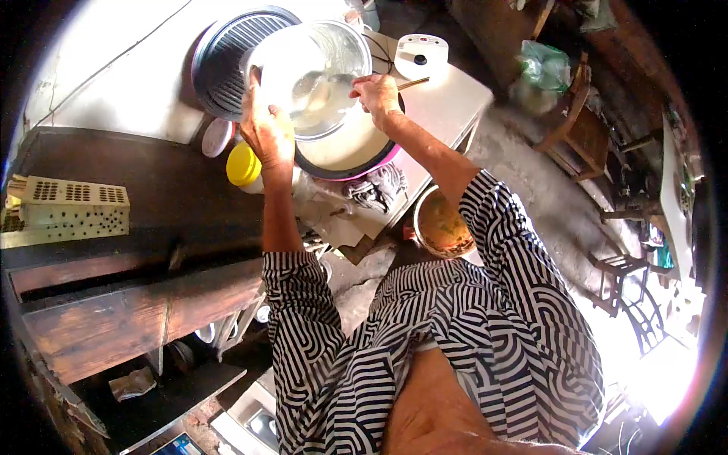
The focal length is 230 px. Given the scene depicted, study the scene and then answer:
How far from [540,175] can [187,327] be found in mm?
1646

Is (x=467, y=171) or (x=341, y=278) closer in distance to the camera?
(x=467, y=171)

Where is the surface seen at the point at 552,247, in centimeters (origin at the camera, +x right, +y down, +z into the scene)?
(114.8, 7.3, 99.1)

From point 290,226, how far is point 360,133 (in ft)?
1.326

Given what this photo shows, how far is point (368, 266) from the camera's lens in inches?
52.84

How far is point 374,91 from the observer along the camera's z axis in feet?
0.945

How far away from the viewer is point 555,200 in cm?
95.8

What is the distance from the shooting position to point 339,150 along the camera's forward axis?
23.99 inches

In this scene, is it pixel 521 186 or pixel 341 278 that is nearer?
pixel 521 186

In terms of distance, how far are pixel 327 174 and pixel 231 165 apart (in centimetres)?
27.1

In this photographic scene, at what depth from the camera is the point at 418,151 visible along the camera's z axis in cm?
28.7

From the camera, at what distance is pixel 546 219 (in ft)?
3.211

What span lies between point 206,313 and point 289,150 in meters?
0.475

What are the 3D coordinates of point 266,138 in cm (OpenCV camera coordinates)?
(-10.9, -11.9, 25.6)

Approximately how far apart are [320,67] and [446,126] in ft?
1.206

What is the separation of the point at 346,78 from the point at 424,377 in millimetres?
467

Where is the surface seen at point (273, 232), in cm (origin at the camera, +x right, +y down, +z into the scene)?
(-10.8, -0.3, 29.7)

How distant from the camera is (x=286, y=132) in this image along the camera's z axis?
0.864 feet

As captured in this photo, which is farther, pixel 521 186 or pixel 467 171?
pixel 521 186

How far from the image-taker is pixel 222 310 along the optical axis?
21.51 inches

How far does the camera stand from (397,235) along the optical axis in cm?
120.2
